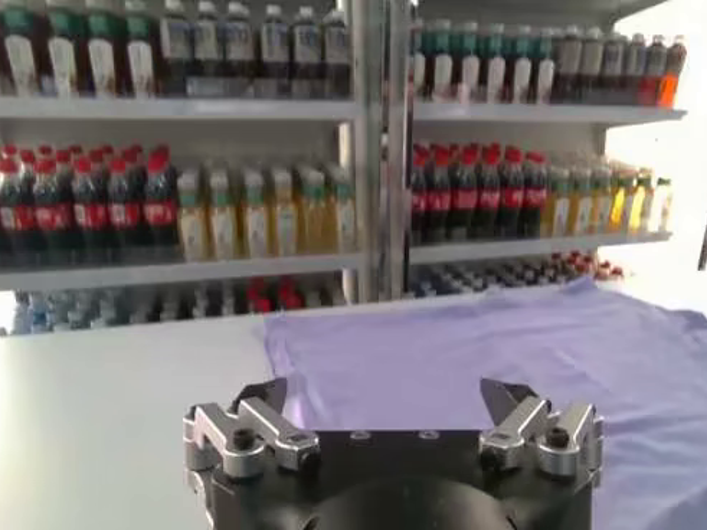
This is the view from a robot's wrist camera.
between pixel [92, 425] and pixel [504, 311] which is further from camera
Reply in plain English.
=> Pixel [504, 311] is farther.
What's the range from the camera to pixel [411, 396]? Reply in plain English.
=> It's 14.3 inches away.
Tell me the distance between the camera and pixel [87, 445]. Reply in plain English.
=> The camera is 12.1 inches from pixel [87, 445].
Find the depth of pixel [676, 401]. Reply in plain English.
=> Roughly 14.2 inches from the viewpoint.
Of the two, pixel [208, 380] and pixel [61, 130], which is closest to the camera? Reply in plain English.
=> Looks like pixel [208, 380].
Give an estimate of the distance between pixel [92, 425] and pixel [411, 396]. Reply in plain English.
=> Approximately 9.0 inches.
